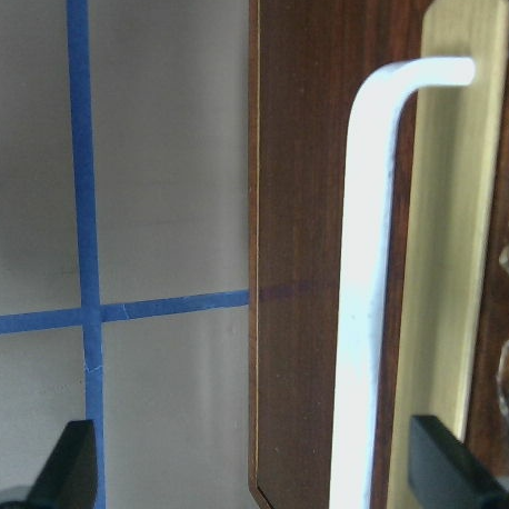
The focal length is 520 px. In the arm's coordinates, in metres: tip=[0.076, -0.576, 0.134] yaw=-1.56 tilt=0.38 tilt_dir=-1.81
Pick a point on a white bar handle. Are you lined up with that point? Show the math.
White bar handle: pixel (367, 288)
Going straight down, the gripper lands at: (139, 298)
Error right in the picture ~ 0.030 m
Error up in the picture ~ 0.046 m
Picture right, in the arm's axes = (cos(yaw), sin(yaw)) = (cos(-1.56), sin(-1.56)) = (0.011, -1.000)
Picture up, in the arm's axes = (-sin(yaw), cos(yaw)) = (1.000, 0.011)
Move = error right * picture right + error up * picture up = 0.030 * (0.011, -1.000) + 0.046 * (1.000, 0.011) = (0.046, -0.029) m
Target = tip + move = (0.076, -0.576) + (0.046, -0.029) = (0.122, -0.605) m
Distance to move = sqrt(0.046**2 + (-0.029)**2) = 0.054 m
Lined up (within 0.02 m)? 0.054 >= 0.02, so no
